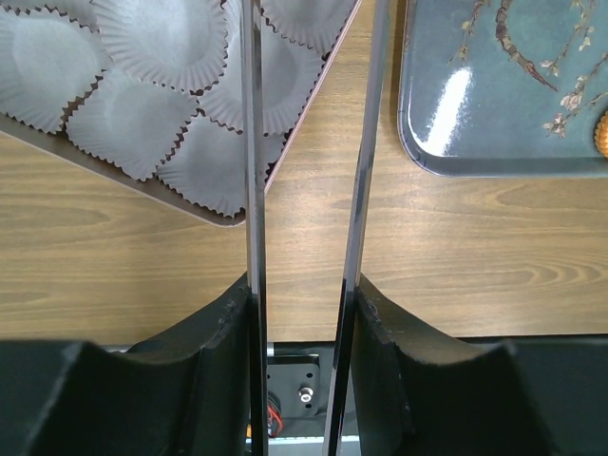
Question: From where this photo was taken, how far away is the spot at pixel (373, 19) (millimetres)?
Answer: 242 millimetres.

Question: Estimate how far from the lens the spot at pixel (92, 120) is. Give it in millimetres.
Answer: 229 millimetres.

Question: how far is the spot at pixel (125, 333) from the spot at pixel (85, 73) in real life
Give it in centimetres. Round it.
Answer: 22 centimetres.

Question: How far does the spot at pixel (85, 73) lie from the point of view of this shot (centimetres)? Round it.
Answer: 22 centimetres.

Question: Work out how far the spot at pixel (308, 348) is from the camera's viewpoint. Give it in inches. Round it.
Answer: 14 inches.

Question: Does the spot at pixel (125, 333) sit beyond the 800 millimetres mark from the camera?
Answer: No.

